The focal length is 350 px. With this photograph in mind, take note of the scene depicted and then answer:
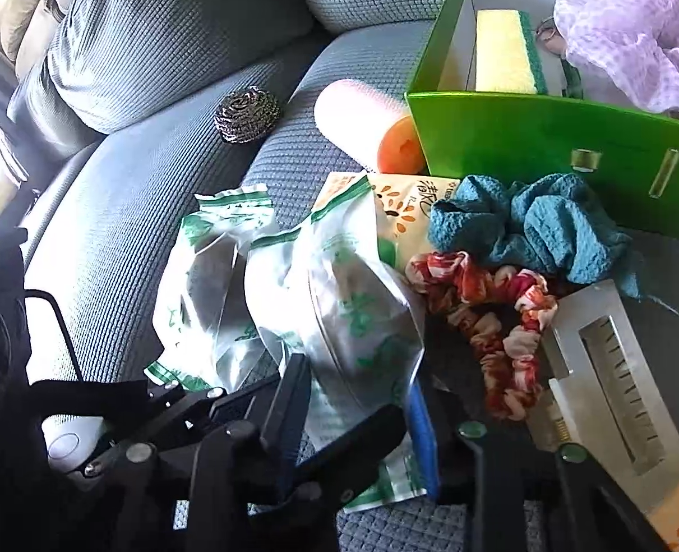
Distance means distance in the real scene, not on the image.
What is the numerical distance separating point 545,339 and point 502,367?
0.73 inches

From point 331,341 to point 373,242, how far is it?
0.117 feet

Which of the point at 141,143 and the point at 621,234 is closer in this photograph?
the point at 621,234

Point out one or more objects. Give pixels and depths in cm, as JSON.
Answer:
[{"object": "red patterned scrunchie", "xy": [484, 326], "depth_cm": 11.7}, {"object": "metal ruler", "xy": [613, 382], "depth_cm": 8.4}]

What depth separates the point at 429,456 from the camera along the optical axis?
72mm

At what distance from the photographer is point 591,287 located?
3.88 inches

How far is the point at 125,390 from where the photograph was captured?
0.411ft

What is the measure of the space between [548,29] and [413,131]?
0.18 m

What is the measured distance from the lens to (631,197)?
0.11 m

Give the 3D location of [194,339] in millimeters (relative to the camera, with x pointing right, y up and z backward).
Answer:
(-69, -30, -154)

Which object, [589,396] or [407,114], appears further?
[407,114]

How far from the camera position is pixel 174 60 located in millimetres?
335

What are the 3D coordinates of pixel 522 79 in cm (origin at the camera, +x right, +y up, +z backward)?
(6.9, 7.6, -10.4)

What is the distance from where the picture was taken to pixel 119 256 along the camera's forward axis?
28.2 centimetres

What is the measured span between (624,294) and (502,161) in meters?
0.07

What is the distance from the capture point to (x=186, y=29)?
0.30 m

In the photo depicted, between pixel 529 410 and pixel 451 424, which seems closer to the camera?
pixel 451 424

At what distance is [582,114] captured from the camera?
8.8 cm
